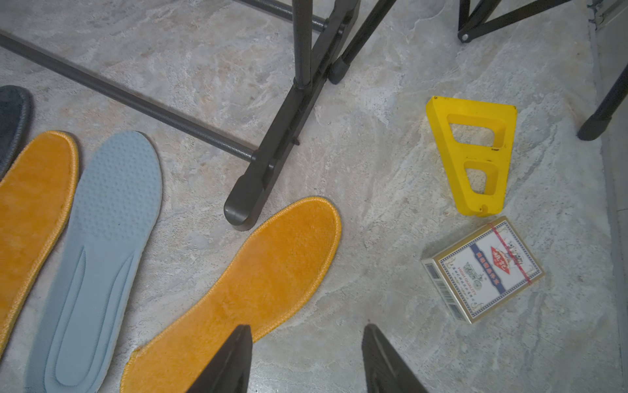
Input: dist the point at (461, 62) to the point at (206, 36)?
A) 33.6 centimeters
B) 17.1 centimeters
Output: A
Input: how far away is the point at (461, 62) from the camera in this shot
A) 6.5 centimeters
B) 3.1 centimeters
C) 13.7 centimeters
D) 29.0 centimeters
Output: D
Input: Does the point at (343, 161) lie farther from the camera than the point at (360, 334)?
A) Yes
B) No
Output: A
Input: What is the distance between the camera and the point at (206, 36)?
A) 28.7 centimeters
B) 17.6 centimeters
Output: A
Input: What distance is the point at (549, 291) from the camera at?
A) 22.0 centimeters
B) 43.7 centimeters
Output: A
